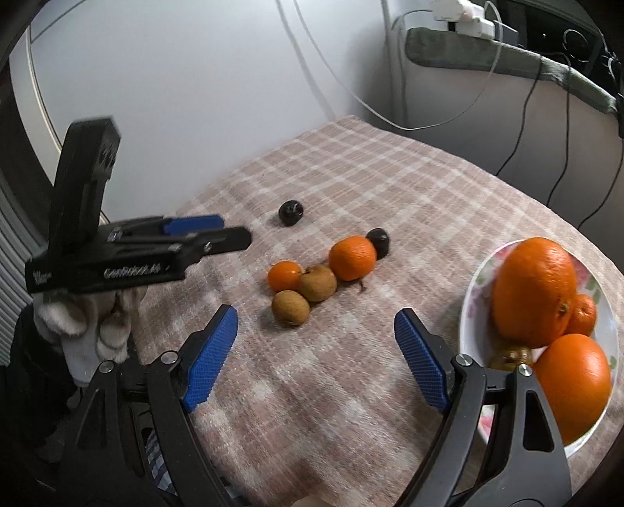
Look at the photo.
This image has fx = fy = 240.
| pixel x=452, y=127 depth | 38.2 cm |
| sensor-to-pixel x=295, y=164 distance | 32.9 cm |
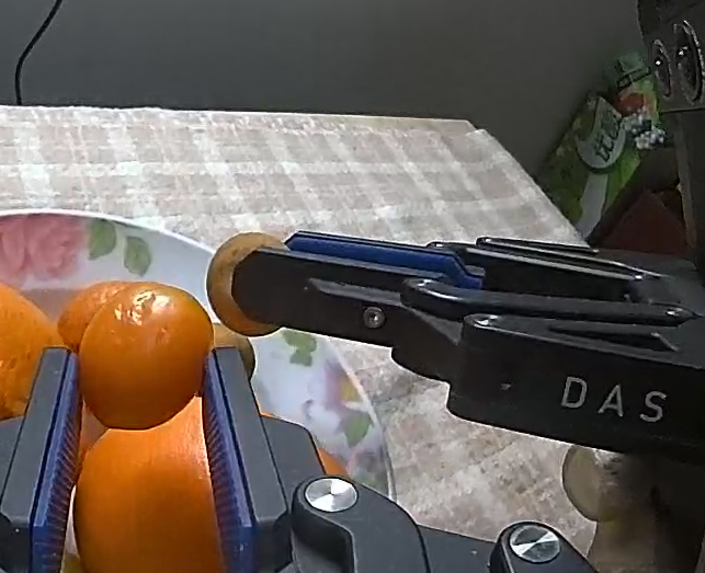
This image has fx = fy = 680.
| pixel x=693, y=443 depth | 10.9 cm |
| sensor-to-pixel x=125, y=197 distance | 28.7 cm |
